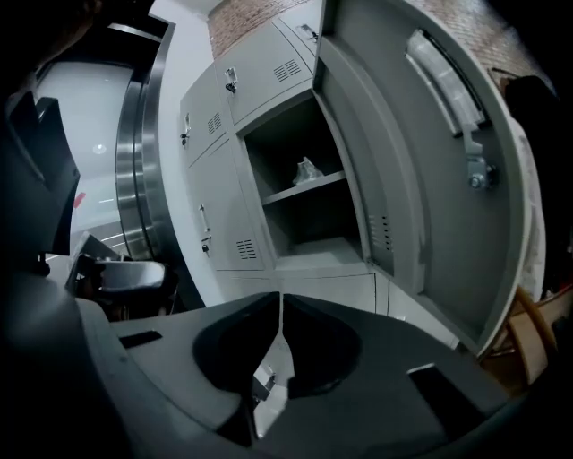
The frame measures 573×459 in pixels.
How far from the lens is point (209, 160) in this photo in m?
0.414

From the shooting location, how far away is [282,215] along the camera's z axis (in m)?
0.548

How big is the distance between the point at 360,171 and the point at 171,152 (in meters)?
0.744

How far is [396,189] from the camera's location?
0.134 meters

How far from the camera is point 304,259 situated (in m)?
0.406

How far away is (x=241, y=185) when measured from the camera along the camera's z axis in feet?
1.223

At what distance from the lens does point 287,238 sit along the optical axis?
55.7 centimetres

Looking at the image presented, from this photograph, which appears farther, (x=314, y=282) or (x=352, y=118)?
(x=314, y=282)

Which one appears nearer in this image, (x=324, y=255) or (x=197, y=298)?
(x=324, y=255)

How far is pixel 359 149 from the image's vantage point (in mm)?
197

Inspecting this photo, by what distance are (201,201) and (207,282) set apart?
0.352m

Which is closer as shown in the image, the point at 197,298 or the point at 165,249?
the point at 165,249

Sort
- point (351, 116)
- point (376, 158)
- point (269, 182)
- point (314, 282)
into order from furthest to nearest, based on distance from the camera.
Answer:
point (269, 182) → point (314, 282) → point (351, 116) → point (376, 158)

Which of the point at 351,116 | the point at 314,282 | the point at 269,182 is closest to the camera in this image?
the point at 351,116

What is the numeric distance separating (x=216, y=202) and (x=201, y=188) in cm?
10.3

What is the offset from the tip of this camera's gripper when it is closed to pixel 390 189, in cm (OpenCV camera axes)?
(14.3, -10.2, 3.8)

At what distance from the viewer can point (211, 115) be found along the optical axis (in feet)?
1.212

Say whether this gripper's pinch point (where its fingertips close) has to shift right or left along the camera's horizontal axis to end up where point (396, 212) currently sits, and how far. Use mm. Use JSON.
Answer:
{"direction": "right", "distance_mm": 151}

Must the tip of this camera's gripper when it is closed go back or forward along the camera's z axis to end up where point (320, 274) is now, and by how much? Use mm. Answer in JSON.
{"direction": "forward", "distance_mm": 218}

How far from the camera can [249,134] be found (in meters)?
0.374

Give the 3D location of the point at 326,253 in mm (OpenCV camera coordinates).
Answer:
(129, 79, 406)

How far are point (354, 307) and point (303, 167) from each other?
1.364 ft

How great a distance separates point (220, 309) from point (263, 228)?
0.317 metres

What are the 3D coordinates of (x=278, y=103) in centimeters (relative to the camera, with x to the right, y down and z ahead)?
(-1.5, -31.5, 27.1)

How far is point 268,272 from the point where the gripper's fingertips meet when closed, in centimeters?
30.6

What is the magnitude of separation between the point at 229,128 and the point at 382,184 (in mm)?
439

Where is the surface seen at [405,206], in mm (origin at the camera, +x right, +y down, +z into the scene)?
(141, -25, 127)
